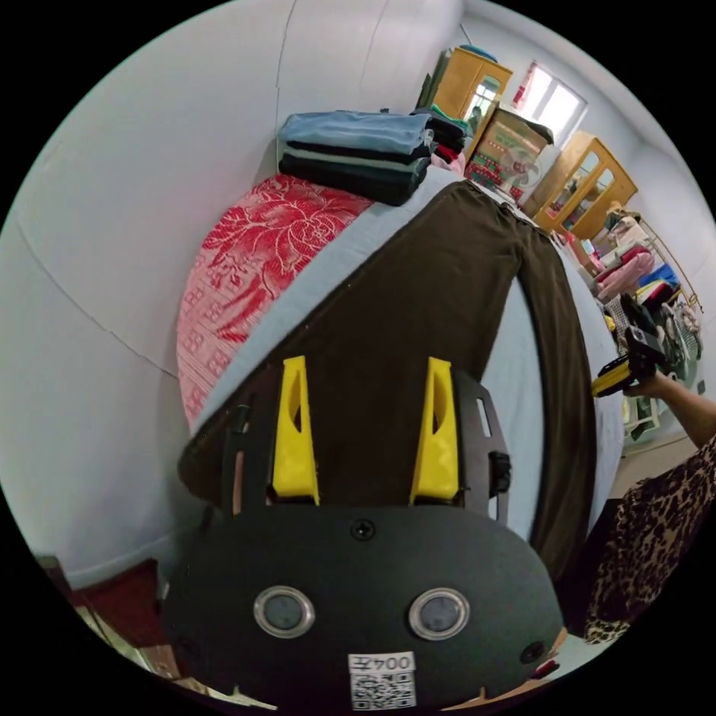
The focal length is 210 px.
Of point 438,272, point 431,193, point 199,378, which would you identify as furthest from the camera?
point 431,193

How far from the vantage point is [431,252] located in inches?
14.84

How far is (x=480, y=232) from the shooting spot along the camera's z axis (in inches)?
17.80

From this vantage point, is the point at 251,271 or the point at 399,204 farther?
the point at 399,204

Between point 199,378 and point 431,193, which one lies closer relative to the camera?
point 199,378

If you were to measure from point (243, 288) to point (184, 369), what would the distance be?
142 millimetres

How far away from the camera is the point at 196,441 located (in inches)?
7.36

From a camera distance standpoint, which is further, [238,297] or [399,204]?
[399,204]

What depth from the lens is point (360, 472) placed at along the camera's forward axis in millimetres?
216

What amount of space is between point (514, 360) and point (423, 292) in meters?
0.202

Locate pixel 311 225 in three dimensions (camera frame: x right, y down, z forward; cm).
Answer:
(-8.9, -25.4, 36.0)

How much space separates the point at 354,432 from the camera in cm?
23.2

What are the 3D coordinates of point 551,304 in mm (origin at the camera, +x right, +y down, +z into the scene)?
(491, -140, 402)

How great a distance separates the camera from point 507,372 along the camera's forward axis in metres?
0.306

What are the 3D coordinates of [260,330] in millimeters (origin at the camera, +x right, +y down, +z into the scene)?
(-127, -37, 263)

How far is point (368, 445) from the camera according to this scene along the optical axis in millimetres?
229

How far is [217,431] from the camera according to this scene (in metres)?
0.198

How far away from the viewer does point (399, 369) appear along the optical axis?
271 mm

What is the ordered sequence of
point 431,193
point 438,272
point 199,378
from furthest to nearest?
point 431,193
point 438,272
point 199,378

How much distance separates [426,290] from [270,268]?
0.254 metres

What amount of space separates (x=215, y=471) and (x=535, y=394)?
0.487 metres

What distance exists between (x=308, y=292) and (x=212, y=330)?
0.481 feet

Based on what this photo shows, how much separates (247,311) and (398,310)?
0.217m
